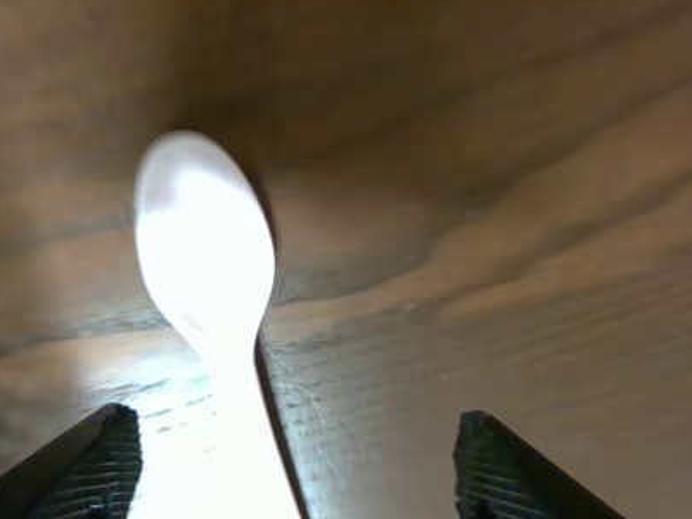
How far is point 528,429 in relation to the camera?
0.171 meters

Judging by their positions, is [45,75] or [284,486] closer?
[45,75]

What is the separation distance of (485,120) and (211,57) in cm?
7.2

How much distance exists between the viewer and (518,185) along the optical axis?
0.154 metres

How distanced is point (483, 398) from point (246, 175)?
3.64 inches

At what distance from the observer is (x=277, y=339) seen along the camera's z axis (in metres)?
0.154

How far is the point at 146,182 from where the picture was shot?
0.452 feet

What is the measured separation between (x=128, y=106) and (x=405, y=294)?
0.288ft

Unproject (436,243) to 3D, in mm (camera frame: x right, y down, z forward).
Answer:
(24, -5, 154)

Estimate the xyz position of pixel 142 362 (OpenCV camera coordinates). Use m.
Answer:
(-0.056, 0.028, 0.150)

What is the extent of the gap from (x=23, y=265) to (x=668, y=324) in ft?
0.590

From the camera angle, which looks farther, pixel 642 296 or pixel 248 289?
pixel 642 296

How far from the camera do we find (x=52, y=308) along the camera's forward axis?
0.470 ft

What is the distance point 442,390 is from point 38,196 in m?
0.121

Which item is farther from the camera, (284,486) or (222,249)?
(284,486)

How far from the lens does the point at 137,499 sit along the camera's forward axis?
6.23 inches

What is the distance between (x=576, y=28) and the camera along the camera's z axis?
0.483 ft

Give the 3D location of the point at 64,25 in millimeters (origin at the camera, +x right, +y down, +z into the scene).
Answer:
(-68, -57, 129)

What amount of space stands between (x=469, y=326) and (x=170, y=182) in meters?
0.090

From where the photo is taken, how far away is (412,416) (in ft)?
0.540

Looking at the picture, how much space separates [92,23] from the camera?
0.426 ft
